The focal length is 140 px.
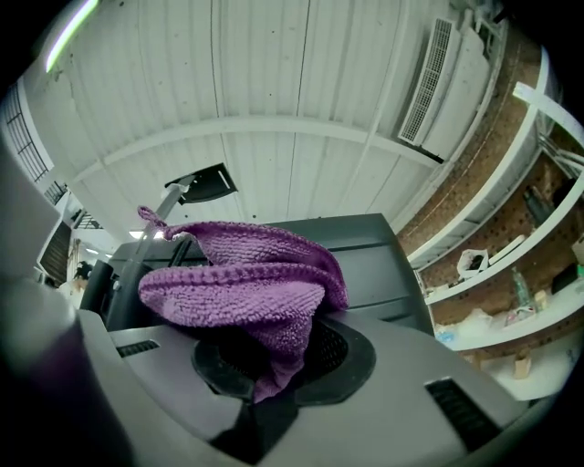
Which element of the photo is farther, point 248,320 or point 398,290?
point 398,290

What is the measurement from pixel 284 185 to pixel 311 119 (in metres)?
0.797

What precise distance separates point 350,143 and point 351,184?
521mm

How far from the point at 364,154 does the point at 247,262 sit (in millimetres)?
1478

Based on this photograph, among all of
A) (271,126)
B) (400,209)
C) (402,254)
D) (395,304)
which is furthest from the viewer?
(400,209)

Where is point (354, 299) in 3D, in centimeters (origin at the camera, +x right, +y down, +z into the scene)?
(10.3, 10.2, 19.3)

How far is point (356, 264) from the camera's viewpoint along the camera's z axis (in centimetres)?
23.5

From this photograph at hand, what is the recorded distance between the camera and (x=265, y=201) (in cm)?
180.9

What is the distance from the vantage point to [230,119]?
915mm

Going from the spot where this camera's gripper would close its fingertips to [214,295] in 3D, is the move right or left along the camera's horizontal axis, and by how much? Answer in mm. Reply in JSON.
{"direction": "left", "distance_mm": 28}

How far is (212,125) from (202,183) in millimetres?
970

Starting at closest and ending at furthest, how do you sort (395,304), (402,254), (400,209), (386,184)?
(395,304), (402,254), (386,184), (400,209)

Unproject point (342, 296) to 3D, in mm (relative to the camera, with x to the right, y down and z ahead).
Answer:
(37, 43, 88)

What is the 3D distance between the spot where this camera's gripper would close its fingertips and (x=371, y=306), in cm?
16.6

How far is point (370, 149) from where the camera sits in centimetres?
120.4

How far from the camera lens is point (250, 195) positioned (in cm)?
172.6

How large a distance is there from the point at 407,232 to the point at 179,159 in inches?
123.84

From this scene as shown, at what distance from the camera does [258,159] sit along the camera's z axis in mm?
1333

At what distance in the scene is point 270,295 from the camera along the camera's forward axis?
67 millimetres

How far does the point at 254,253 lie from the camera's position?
0.229 feet

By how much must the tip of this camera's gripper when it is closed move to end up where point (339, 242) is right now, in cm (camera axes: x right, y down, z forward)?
(11.3, -3.8, 17.2)

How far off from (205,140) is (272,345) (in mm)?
1673

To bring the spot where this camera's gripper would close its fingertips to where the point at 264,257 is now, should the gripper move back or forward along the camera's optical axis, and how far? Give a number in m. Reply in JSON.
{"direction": "back", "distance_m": 0.034}

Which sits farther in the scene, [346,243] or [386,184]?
[386,184]

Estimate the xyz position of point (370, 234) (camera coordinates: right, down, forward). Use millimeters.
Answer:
(180, 0, 280)

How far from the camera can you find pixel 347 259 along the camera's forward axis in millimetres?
245

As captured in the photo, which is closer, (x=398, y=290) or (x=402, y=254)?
(x=398, y=290)
